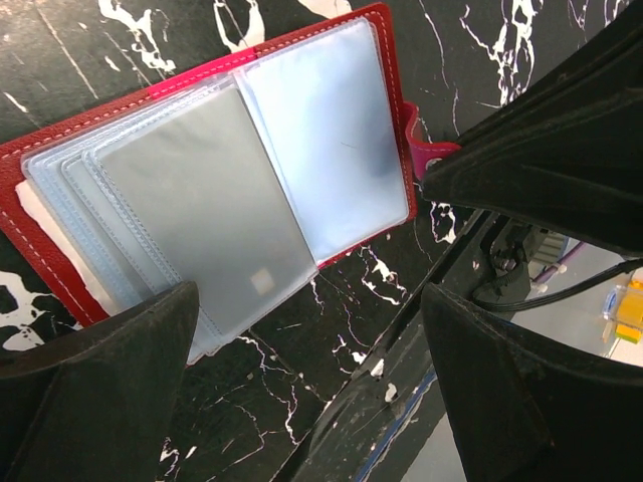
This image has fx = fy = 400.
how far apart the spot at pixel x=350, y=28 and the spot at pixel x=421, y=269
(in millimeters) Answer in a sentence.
A string stretched from the spot at pixel x=350, y=28 to the spot at pixel x=421, y=269 would measure 160 millimeters.
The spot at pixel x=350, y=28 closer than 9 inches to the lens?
yes
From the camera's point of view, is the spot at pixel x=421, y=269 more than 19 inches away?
no
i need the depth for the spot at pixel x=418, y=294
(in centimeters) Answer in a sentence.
The distance between the lens and the spot at pixel x=418, y=294 is 27 centimeters.
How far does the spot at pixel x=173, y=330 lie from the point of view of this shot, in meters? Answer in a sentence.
The spot at pixel x=173, y=330 has a depth from the camera of 0.12 meters.
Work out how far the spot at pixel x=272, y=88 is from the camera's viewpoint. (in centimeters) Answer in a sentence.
Seen from the camera, the spot at pixel x=272, y=88 lies at a depth of 15 centimeters.
